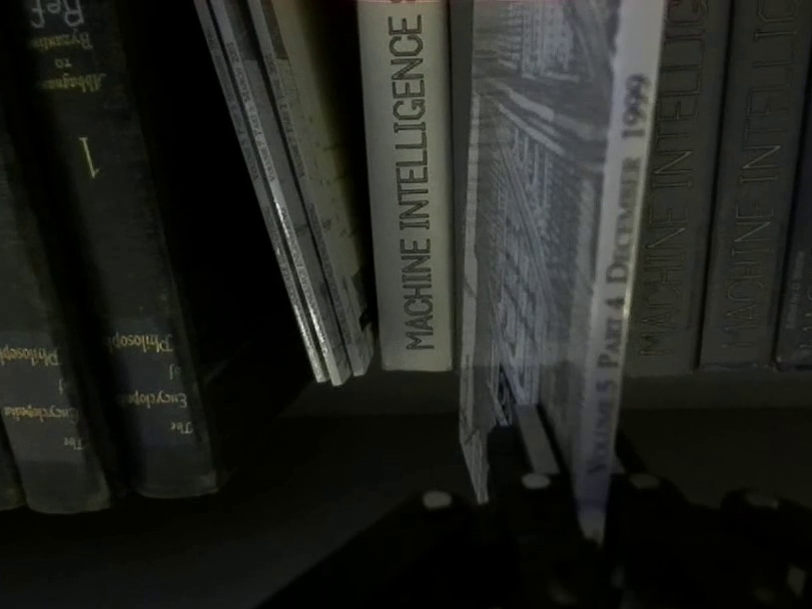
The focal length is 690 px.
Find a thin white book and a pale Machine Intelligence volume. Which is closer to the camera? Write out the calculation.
Thin white book: at (592, 229), depth ≈ 11.1 cm
Pale Machine Intelligence volume: at (409, 199), depth ≈ 34.4 cm
Compare the depths: 11.1 < 34.4
Closer: thin white book
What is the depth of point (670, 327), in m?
0.35
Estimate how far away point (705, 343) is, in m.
0.36
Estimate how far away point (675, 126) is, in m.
0.32
